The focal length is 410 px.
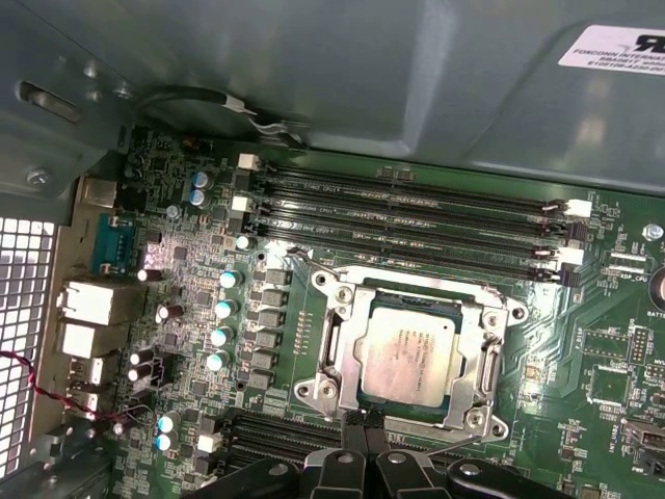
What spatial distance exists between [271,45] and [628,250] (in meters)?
0.178

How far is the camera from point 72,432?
201mm

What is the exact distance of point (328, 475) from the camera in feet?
0.319

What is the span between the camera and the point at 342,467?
0.102 metres

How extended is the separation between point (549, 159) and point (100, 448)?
257 millimetres

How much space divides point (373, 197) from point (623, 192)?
0.115 m

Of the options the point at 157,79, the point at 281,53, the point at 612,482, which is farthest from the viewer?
the point at 612,482

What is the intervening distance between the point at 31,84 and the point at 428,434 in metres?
0.208

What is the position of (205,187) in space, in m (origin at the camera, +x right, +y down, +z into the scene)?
(-0.063, -0.034, 0.207)

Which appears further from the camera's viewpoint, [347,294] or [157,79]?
[347,294]

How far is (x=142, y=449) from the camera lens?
8.44 inches

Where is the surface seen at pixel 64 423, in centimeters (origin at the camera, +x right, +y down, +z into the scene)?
(-13.2, 8.4, 20.3)

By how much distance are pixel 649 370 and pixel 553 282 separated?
0.058 metres

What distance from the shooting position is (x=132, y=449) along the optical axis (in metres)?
0.215

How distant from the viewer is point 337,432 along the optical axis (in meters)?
0.199

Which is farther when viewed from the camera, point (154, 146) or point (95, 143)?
point (154, 146)

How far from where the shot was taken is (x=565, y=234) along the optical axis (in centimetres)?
17.7

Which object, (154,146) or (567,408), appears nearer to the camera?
(567,408)

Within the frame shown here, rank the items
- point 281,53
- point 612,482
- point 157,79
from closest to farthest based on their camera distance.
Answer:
point 281,53
point 157,79
point 612,482

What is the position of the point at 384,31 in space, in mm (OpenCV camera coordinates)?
(13, -53, 97)

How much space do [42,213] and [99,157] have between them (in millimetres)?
36

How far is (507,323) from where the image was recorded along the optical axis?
191 mm

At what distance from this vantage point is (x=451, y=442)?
19.4 cm
